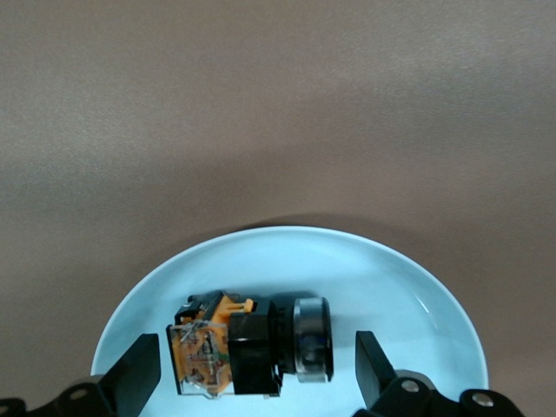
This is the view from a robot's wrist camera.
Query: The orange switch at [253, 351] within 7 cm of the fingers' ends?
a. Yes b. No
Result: a
